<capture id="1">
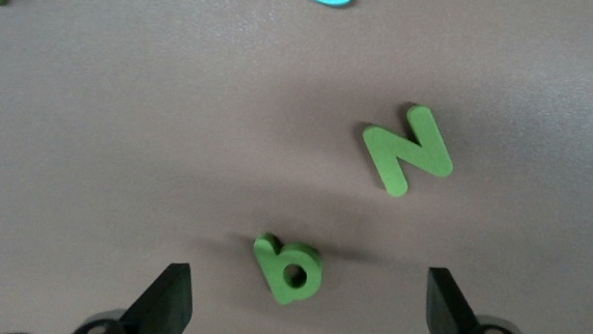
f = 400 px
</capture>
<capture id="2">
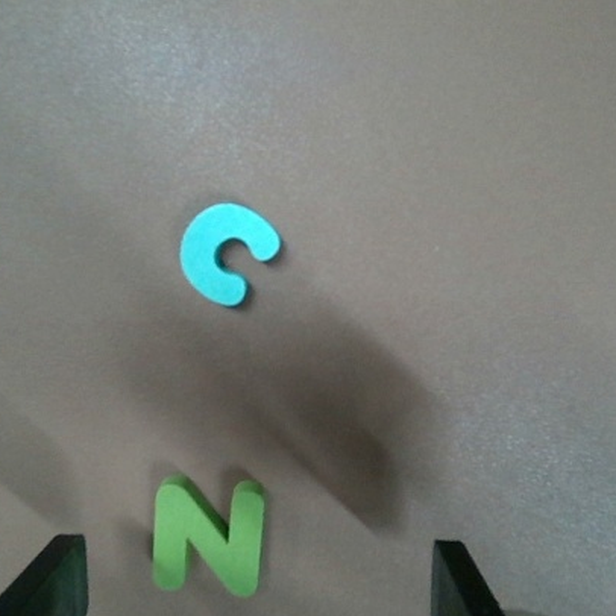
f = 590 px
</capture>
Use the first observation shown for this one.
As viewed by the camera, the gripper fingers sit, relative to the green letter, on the left.
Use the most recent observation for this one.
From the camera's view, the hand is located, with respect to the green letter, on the right.
